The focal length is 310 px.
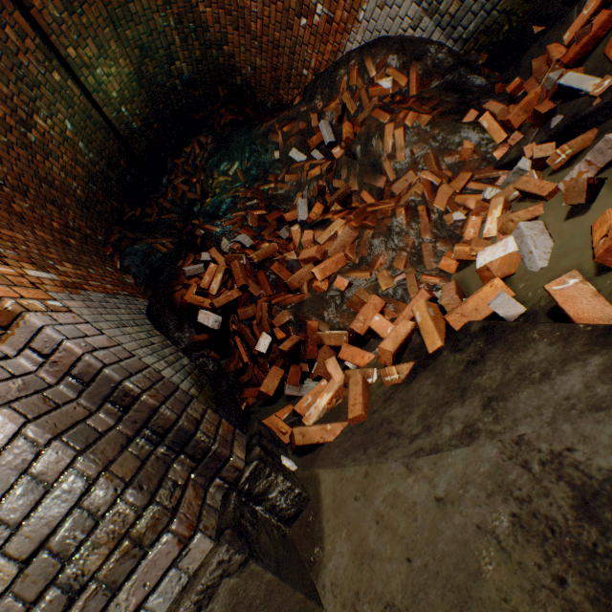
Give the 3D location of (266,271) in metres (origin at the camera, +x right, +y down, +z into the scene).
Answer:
(-0.41, -0.36, 3.13)

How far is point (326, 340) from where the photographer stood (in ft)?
7.98

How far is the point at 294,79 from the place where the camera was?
540 centimetres

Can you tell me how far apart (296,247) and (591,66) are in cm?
274

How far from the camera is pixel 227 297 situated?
3.05 meters

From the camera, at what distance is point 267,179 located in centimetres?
467

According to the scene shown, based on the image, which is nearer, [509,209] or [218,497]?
[218,497]

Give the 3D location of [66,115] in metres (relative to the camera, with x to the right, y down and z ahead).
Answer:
(-3.36, -2.67, 4.29)

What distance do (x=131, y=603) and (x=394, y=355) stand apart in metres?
1.47

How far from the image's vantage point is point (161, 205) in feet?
20.1

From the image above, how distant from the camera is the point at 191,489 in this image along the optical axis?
4.06 ft

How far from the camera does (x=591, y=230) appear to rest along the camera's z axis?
134 centimetres

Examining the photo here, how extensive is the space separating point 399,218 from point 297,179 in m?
2.22

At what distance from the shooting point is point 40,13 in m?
3.29

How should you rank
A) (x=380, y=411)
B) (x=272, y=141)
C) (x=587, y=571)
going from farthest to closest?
(x=272, y=141) > (x=380, y=411) > (x=587, y=571)

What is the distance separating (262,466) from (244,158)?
5.25 meters

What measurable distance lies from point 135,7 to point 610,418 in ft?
20.5

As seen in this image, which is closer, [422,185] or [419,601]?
[419,601]

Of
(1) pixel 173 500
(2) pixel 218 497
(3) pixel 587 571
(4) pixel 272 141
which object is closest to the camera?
(3) pixel 587 571

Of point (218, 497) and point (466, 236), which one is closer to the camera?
point (218, 497)

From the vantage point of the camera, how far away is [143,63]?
490 cm

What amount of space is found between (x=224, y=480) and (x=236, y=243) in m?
2.67

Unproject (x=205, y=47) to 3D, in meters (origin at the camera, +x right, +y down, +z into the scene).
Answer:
(-1.67, -4.27, 5.05)
